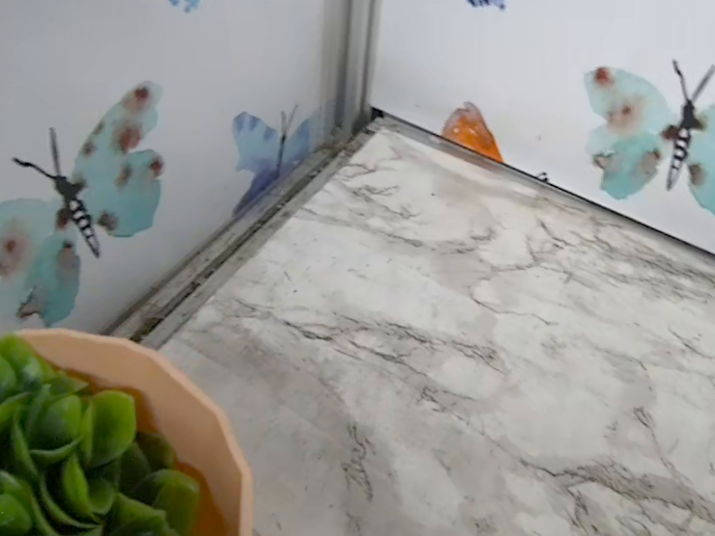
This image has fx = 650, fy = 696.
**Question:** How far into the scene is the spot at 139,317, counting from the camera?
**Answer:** approx. 38.4 cm

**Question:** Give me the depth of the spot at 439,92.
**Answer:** approx. 54.2 cm

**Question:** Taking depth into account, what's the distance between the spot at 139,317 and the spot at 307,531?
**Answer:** approx. 16.1 cm

